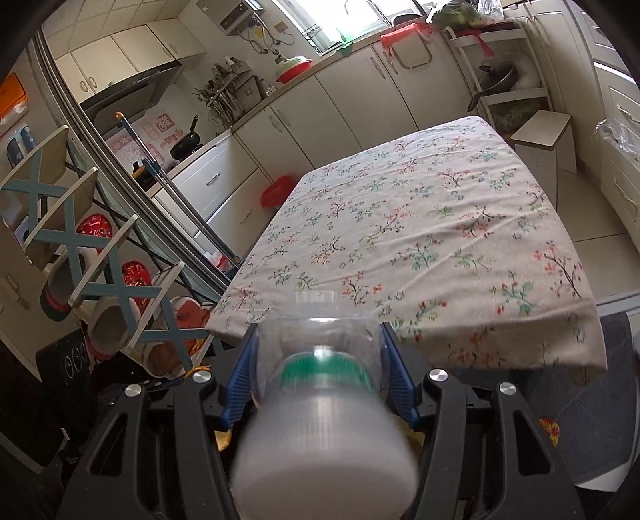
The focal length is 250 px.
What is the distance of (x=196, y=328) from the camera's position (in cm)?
53.0

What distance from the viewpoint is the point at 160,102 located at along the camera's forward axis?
4.845 ft

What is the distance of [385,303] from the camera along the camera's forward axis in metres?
0.22

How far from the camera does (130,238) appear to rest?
53.1cm

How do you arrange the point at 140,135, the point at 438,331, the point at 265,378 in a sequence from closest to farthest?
the point at 265,378, the point at 438,331, the point at 140,135

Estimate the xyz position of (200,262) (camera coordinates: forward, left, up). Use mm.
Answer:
(751, 398, 20)

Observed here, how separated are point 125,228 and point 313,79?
1.25 meters

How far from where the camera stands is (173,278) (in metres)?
0.49

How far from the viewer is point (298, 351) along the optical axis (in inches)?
3.87

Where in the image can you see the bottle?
(320,384)

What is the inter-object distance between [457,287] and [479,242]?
57mm

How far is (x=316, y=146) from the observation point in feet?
4.72

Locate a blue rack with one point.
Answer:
(80, 248)

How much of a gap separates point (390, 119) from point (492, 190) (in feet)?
3.89

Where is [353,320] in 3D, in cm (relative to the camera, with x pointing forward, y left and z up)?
(10.8, -1.5, -2.3)

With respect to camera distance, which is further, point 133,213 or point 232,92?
point 232,92

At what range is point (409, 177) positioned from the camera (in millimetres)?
359

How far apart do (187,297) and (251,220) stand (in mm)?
1066

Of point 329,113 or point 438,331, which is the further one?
point 329,113
